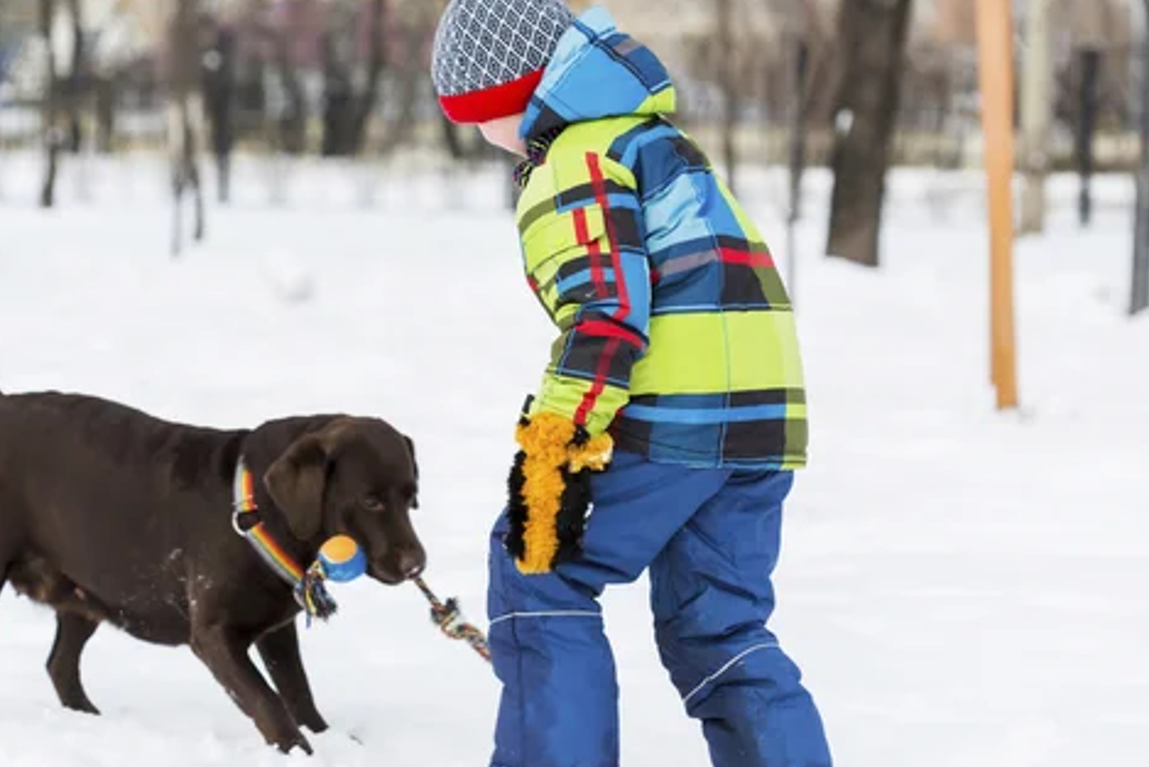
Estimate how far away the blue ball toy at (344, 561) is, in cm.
432.8
